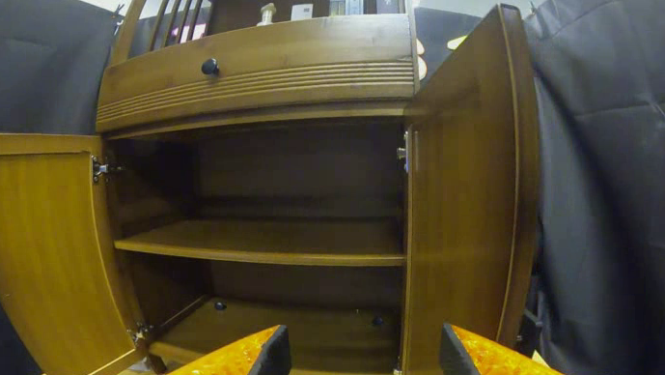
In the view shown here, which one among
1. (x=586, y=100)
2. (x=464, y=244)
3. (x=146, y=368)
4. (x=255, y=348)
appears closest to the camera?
(x=255, y=348)

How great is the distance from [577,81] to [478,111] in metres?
0.977

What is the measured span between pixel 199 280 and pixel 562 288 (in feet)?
3.816

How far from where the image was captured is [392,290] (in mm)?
783

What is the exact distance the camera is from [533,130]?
0.104m

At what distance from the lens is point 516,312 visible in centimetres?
11.0

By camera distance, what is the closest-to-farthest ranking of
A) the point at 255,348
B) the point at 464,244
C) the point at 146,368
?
the point at 255,348
the point at 464,244
the point at 146,368

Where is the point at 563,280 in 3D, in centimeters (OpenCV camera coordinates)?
(75.5, 34.7, 77.2)

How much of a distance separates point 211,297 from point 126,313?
0.374 meters

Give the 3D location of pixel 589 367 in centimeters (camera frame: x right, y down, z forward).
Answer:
(82.2, 67.2, 57.6)

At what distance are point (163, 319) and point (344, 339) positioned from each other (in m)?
0.453

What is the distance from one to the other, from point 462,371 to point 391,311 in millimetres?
729

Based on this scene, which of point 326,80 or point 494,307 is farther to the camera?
point 326,80

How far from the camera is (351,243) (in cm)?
49.9

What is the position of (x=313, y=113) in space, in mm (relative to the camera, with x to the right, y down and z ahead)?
(-27, -111, 401)

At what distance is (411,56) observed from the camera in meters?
0.368

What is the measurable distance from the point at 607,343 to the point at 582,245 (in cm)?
39.1

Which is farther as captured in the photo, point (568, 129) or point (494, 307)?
point (568, 129)

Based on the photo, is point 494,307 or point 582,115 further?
point 582,115

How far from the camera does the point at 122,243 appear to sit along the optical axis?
19.58 inches

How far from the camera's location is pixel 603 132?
2.091 ft

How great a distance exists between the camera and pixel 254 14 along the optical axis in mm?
767

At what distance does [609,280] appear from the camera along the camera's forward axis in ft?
1.979
